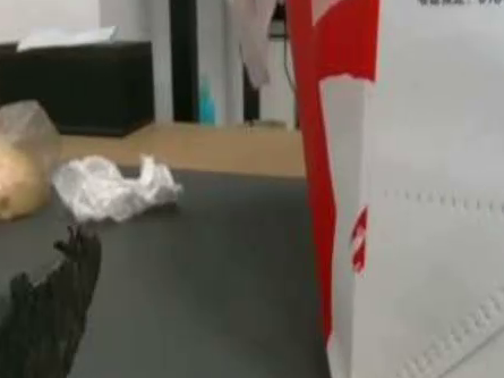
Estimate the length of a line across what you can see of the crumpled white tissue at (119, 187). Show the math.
Physical span ≈ 11.1 cm
Edge pixels: (55, 190), (181, 186)
Apparent span = sqrt((181 - 55)^2 + (190 - 186)^2) = 126 px
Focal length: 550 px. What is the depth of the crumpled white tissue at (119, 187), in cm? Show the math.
Depth = focal length * physical span / apparent span = 550 * 11.1 / 126 = 48.5 cm
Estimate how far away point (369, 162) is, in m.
0.236
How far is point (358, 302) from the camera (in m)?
0.248
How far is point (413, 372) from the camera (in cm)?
24.5
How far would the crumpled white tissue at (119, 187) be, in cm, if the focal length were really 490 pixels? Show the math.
Depth = focal length * physical span / apparent span = 490 * 11.1 / 126 = 43.2 cm
